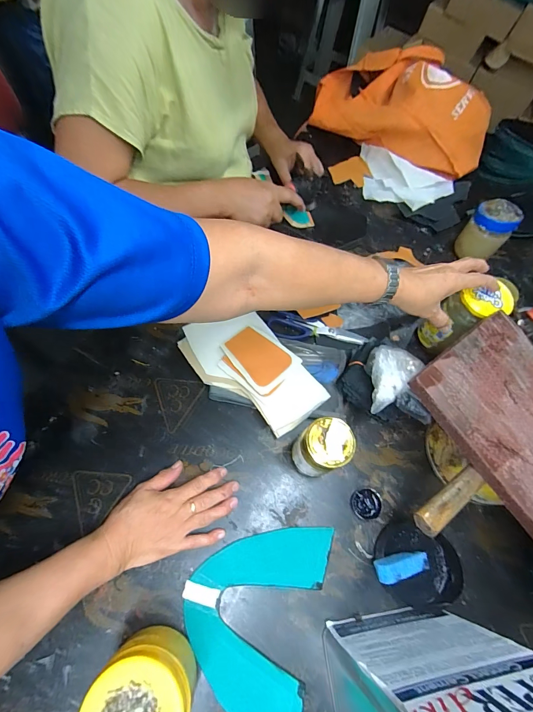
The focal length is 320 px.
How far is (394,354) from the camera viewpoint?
45.1 centimetres

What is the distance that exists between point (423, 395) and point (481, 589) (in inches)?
11.32

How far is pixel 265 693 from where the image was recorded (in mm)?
331

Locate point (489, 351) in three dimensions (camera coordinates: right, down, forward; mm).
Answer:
(267, -2, 389)

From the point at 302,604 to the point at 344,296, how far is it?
1.247ft

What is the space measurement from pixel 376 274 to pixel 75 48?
0.446 meters

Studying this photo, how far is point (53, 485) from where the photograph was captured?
41.4cm

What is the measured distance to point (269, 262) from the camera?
0.292 m

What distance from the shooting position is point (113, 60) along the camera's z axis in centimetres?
40.9

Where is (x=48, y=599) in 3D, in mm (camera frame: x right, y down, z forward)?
(-213, 238, 292)

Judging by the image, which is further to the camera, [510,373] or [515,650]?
[510,373]

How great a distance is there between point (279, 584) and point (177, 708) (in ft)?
0.516

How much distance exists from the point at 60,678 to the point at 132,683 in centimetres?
13.7

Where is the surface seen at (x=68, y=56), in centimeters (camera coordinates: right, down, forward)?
(-24.3, -36.2, 40.6)

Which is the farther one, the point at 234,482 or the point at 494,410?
the point at 234,482

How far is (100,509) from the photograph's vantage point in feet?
1.332

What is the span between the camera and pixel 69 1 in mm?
380

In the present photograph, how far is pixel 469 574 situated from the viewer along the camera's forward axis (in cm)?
41.2

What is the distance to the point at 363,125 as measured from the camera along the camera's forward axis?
2.407ft

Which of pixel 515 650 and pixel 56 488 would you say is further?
pixel 56 488

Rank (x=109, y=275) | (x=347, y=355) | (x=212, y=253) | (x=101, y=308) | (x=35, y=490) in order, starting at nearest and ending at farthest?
(x=109, y=275)
(x=101, y=308)
(x=212, y=253)
(x=35, y=490)
(x=347, y=355)

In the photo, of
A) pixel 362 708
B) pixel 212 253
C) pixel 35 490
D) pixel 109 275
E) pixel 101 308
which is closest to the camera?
pixel 109 275

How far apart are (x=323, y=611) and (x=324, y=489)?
0.470 feet
